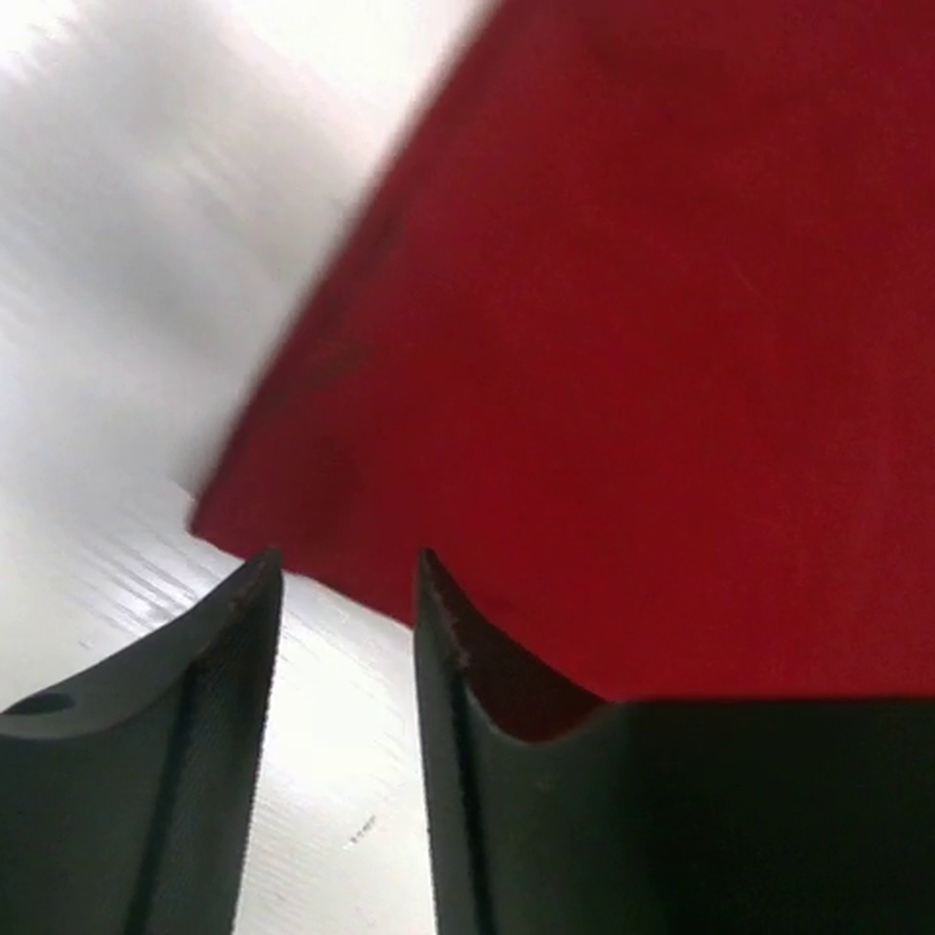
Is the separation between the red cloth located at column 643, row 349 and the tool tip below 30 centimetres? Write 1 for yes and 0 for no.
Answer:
1
